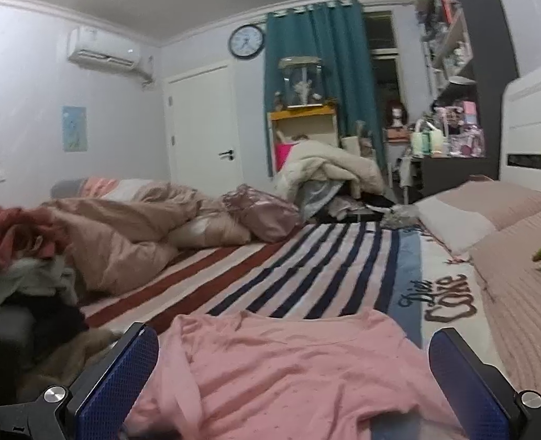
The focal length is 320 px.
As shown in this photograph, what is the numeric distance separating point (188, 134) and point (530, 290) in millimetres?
3578

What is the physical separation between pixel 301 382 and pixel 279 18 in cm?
339.7

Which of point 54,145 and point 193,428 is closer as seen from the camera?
point 193,428

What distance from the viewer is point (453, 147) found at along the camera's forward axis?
1469mm

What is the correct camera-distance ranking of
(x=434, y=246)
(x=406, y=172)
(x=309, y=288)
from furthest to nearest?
(x=406, y=172) > (x=434, y=246) > (x=309, y=288)

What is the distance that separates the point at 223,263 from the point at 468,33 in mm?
1540

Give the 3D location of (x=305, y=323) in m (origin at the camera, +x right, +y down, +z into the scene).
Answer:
(0.064, 0.190, 0.574)

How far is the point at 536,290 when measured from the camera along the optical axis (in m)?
0.37

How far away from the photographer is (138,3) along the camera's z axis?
2489mm

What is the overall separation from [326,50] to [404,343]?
2984 millimetres

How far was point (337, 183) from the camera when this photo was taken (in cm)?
192.8

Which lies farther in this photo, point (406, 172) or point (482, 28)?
point (406, 172)

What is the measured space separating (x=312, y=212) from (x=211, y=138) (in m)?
1.94

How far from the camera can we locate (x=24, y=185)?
1934 millimetres

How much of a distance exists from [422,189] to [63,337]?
150.0cm

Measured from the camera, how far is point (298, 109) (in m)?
2.82

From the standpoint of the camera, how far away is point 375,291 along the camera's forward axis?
2.223ft

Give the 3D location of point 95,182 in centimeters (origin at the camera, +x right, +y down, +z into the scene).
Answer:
(-77.6, -17.1, 127.9)

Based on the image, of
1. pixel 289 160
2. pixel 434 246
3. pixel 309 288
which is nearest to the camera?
pixel 309 288

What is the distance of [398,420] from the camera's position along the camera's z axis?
0.29 m

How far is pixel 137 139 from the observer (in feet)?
10.43

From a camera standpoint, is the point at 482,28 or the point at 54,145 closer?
the point at 482,28

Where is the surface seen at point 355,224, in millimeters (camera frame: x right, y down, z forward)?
(372, 19, 1380)
